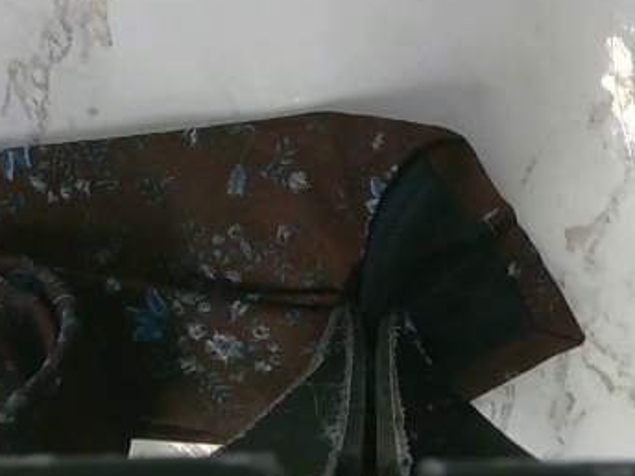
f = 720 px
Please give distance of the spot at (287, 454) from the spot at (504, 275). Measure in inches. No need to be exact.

3

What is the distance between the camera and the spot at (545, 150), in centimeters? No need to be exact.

13

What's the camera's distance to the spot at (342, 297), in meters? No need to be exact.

0.15

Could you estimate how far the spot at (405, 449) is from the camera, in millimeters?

80

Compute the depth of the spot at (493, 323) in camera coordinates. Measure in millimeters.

142

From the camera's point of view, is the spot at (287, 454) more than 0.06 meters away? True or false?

True.

